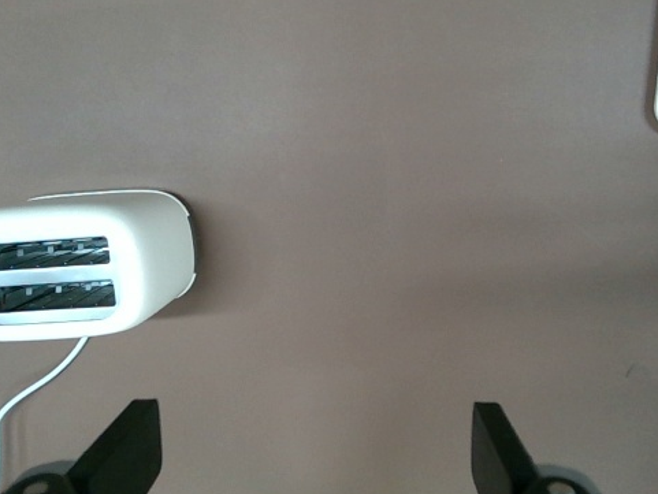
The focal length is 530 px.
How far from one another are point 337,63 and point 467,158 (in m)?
0.188

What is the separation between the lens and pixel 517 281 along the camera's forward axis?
645 mm

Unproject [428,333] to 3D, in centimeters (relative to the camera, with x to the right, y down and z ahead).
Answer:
(12.5, 10.8, 66.2)

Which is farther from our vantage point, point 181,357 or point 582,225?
point 181,357

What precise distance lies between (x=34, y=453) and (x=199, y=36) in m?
0.581

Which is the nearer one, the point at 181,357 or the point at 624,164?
the point at 624,164

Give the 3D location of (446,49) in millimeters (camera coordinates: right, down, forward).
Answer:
(136, -228, 601)

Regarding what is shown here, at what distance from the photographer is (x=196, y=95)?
24.58 inches

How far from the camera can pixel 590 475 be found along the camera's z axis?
68.6 centimetres

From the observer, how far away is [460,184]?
0.627 metres

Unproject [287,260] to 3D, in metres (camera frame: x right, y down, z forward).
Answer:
(-0.050, 0.016, 0.655)

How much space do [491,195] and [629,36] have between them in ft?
0.784

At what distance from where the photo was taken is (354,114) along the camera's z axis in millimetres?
619

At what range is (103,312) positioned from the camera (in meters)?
0.519

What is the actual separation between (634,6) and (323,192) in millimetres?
416

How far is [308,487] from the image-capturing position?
0.709m

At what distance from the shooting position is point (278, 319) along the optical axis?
66.9 cm

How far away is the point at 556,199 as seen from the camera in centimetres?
62.5

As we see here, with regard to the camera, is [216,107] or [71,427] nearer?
[216,107]

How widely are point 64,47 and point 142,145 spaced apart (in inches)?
5.63

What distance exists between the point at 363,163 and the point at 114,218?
0.930 feet
